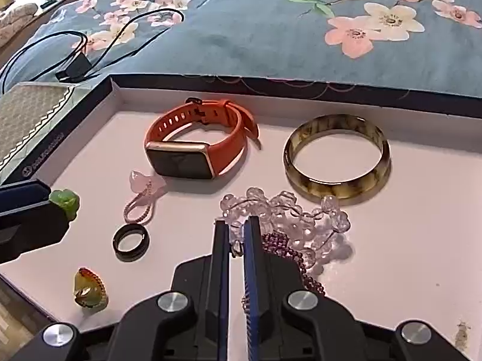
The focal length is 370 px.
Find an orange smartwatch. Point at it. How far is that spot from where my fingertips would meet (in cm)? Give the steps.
Where the fingertips would meet: pixel (235, 242), depth ~ 12.9 cm
Orange smartwatch: pixel (172, 157), depth ~ 21.6 cm
Ahead = object depth - fingertip depth = 21.6 - 12.9 = 8.7 cm
Right of the fingertips ~ -3.7 cm
Down from the fingertips ~ -2.7 cm
Distance = sqrt(ahead**2 + right**2 + down**2) = sqrt(8.7**2 + (-3.7)**2 + (-2.7)**2) = 9.8 cm
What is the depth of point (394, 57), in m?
0.38
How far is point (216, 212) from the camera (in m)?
0.20
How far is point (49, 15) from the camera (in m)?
2.07
